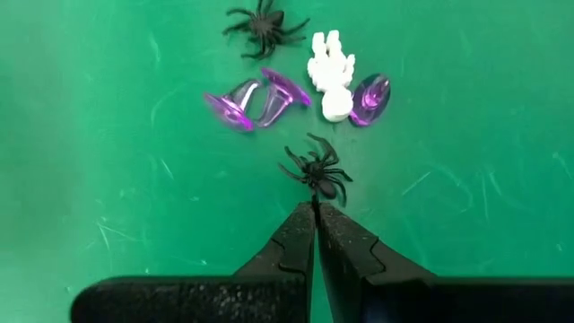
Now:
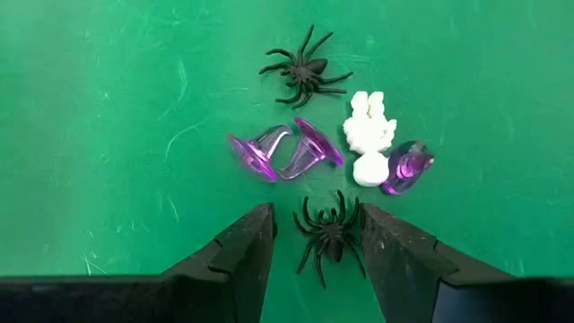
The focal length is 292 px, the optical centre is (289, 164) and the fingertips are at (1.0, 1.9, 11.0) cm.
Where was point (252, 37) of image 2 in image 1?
[212, 2]
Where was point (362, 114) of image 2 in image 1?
[322, 54]
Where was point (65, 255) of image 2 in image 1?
[81, 222]
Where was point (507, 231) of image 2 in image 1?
[473, 142]
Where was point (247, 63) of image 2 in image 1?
[211, 27]
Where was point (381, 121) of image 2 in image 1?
[340, 58]
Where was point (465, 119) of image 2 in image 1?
[422, 45]
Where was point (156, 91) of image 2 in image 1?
[133, 64]
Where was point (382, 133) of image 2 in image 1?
[342, 68]
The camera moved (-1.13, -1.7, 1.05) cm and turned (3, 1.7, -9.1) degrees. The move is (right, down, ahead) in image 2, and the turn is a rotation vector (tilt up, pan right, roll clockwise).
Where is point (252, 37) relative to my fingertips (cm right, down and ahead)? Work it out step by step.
Same point in image 1: (212, 2)
Lens distortion: small
Without the rotation = (212, 2) rotated by (-3, -1.7, 9.1) degrees = (230, 10)
Shift in y = 10 - 37 = -27 px
Pixels from centre = 10 - 164 = -154 px
Depth = (focal length * move down - pixels from centre * move ahead) / shift = (292 * (-1.7) - (-154) * 1.05) / (-27) = (-496.4 - (-161.7)) / (-27) = -334.7 / (-27) = 12.4 cm
Right of the camera = (x - centre x) * depth / focal length = (252 - 289) * 12.4 / 292 = -1.6 cm
Down from the camera = (y - centre y) * depth / focal length = (37 - 164) * 12.4 / 292 = -5.4 cm
From the fingertips = (right, down, depth) - fingertips = (-1.6, -5.4, 12.4) - (1.0, 1.9, 11.0) = (-2.6, -7.3, 1.4) cm
Between the fingers? no
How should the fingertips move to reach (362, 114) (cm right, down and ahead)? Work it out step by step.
Same point in image 1: (322, 54)
Lens distortion: small
Without the rotation = (322, 54) rotated by (-3, -1.7, 9.1) degrees = (328, 77)
Shift in y = 77 - 114 = -37 px
Pixels from centre = 77 - 164 = -87 px
Depth = (focal length * move down - pixels from centre * move ahead) / shift = (292 * (-1.7) - (-87) * 1.05) / (-37) = (-496.4 - (-91.35)) / (-37) = -405.05 / (-37) = 10.9 cm
Right of the camera = (x - centre x) * depth / focal length = (362 - 289) * 10.9 / 292 = 2.7 cm
Down from the camera = (y - centre y) * depth / focal length = (114 - 164) * 10.9 / 292 = -1.9 cm
From the fingertips = (right, down, depth) - fingertips = (2.7, -1.9, 10.9) - (1.0, 1.9, 11.0) = (1.7, -3.8, -0.1) cm
Between the fingers? no
